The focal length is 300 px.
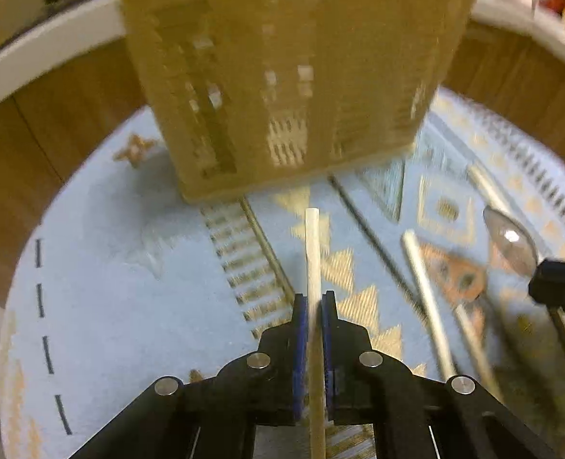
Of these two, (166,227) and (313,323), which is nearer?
(313,323)

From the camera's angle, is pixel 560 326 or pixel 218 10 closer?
pixel 218 10

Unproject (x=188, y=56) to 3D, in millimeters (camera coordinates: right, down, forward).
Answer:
(-40, -71, 103)

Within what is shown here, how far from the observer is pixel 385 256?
0.558 feet

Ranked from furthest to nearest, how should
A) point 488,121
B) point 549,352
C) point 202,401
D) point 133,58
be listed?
point 488,121 > point 549,352 > point 133,58 > point 202,401

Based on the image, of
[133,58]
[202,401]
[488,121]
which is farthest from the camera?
[488,121]

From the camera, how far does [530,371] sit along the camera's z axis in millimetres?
124

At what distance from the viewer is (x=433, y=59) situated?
13.5cm

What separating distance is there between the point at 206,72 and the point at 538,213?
0.890ft

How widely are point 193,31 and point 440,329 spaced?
0.190m

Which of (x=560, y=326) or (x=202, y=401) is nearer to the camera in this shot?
(x=202, y=401)

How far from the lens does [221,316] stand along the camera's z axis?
153mm

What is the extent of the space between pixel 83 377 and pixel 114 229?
0.101 metres

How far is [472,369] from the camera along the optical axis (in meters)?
0.132

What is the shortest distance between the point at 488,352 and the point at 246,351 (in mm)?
142

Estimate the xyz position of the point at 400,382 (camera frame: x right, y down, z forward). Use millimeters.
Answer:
(30, 40, 65)

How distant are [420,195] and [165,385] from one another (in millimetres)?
193

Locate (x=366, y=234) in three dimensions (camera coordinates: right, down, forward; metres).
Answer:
(0.052, 0.003, 0.178)

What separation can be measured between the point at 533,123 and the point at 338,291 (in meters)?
0.841

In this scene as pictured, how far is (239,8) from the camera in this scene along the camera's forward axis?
89mm

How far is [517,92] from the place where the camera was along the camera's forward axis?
568 millimetres

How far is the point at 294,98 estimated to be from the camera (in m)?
0.138

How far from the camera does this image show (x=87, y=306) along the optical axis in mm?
154
